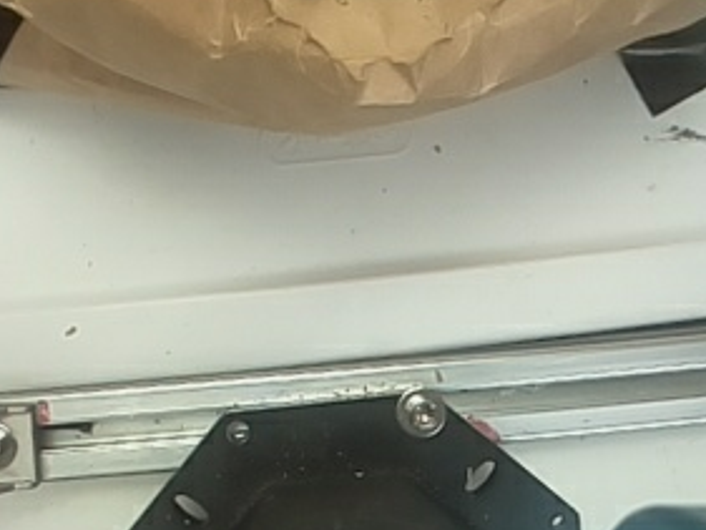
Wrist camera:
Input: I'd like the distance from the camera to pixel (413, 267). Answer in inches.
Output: 11.0 inches.
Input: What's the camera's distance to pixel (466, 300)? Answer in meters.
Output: 0.281 meters.
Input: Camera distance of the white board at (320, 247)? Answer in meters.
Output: 0.277 meters.
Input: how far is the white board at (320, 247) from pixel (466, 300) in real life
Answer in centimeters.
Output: 5.1 centimeters.
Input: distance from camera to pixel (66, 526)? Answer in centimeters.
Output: 26.1 centimeters.
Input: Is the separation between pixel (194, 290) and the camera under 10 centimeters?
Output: No.
